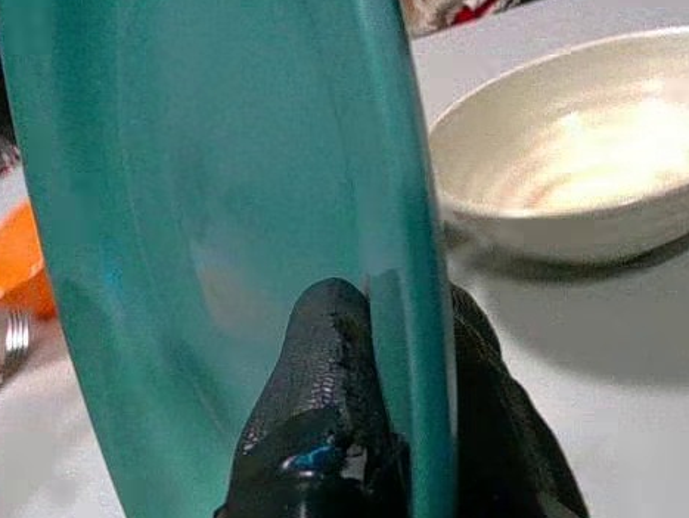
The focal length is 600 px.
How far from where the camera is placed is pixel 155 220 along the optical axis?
0.622ft

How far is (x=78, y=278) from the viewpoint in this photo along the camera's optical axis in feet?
0.651

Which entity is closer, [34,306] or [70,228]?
[70,228]

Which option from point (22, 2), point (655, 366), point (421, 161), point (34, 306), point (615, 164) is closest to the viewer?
point (421, 161)

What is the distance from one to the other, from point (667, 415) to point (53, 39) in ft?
0.764

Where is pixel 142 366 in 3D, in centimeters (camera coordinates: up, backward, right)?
(-3.6, -20.0, -6.8)

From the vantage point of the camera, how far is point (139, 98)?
16.8 centimetres

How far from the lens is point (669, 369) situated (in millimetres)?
226

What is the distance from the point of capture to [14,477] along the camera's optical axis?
358 mm

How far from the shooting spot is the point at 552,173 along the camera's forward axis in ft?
1.075

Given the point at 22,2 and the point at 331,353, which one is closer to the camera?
the point at 331,353

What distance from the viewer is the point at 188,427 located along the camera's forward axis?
19.2 cm

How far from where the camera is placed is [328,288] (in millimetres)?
86

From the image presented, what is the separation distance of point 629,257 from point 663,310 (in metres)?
0.033

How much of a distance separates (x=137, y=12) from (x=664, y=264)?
0.764 ft

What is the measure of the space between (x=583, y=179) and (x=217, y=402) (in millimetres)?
230

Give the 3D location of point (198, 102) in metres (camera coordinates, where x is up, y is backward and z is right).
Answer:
(0.036, -0.137, -0.033)

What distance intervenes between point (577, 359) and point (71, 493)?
269mm

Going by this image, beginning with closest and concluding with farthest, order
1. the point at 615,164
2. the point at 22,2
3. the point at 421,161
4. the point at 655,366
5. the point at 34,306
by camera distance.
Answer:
1. the point at 421,161
2. the point at 22,2
3. the point at 655,366
4. the point at 615,164
5. the point at 34,306

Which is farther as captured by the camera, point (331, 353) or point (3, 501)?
point (3, 501)

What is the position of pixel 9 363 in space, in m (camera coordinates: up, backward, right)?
(-0.082, -0.460, -0.261)

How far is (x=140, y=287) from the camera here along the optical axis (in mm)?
201

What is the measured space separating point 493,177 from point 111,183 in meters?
0.211
